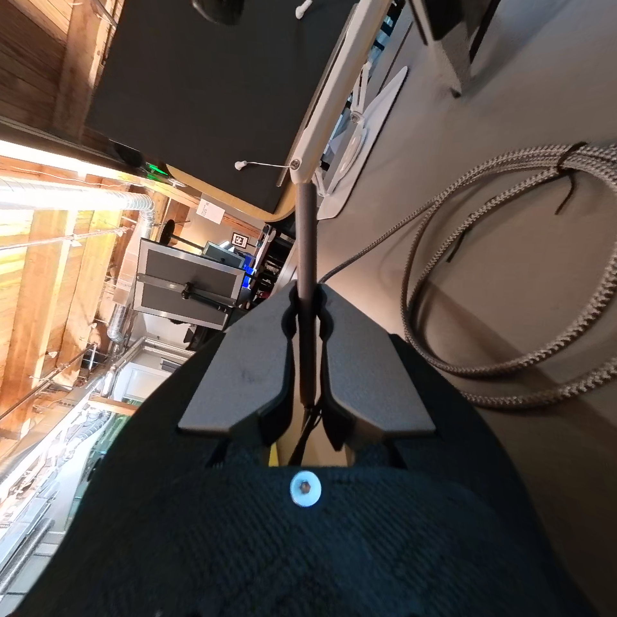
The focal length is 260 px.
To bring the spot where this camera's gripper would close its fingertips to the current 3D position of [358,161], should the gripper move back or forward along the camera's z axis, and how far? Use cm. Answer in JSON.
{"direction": "forward", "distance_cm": 24.8}

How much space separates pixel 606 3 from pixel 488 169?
0.080 meters

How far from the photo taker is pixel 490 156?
0.153m

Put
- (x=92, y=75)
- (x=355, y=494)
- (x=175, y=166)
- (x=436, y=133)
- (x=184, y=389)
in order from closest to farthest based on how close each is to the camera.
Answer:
(x=355, y=494) → (x=184, y=389) → (x=436, y=133) → (x=175, y=166) → (x=92, y=75)

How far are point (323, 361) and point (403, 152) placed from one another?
27.7 cm

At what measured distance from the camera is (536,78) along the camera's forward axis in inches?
5.65

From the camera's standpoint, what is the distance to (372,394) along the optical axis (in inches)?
2.86

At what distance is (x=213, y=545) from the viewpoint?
4.3 cm

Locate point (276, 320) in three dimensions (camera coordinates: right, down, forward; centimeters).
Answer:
(-1.3, 0.5, 10.1)

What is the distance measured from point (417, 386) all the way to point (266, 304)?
0.066 meters

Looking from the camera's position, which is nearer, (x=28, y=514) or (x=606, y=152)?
(x=606, y=152)

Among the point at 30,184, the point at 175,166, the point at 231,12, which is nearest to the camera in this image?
the point at 231,12

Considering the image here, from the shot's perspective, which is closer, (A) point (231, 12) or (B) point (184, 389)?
(B) point (184, 389)

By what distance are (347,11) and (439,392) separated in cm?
43.4

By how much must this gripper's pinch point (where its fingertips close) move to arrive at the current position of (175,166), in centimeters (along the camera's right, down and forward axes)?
(-19.8, -19.7, 23.4)

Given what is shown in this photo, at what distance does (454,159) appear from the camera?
0.604 feet

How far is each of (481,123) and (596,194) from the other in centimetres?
11.1

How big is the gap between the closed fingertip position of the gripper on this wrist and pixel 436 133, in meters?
0.188

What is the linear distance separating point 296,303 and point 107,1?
478.9 centimetres

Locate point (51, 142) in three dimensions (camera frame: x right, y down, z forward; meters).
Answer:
(-2.319, -1.496, 2.333)

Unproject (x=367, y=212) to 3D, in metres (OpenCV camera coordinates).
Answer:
(0.068, -0.111, 0.298)

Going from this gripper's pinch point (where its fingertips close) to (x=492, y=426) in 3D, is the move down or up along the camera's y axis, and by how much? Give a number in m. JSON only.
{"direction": "down", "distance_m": 0.060}

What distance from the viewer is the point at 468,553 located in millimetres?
42

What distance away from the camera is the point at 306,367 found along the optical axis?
12.7 cm

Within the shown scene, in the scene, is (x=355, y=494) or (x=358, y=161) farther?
(x=358, y=161)

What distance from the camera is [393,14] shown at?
5.046ft

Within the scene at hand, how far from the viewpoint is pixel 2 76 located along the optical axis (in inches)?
94.30
